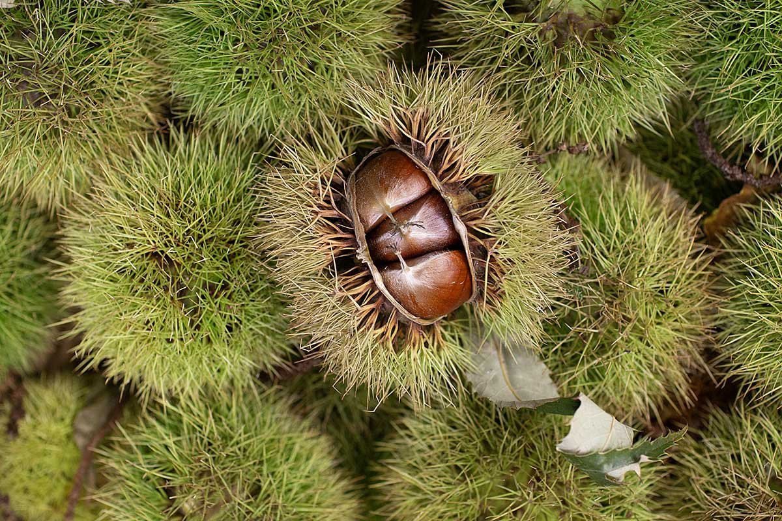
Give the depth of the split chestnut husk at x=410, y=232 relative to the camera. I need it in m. 0.239 m
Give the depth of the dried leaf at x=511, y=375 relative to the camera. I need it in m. 0.274 m
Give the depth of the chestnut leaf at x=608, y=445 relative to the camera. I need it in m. 0.258 m
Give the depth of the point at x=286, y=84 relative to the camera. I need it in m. 0.255 m
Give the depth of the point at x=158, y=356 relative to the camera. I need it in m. 0.263 m
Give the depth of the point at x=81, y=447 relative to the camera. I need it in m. 0.315 m
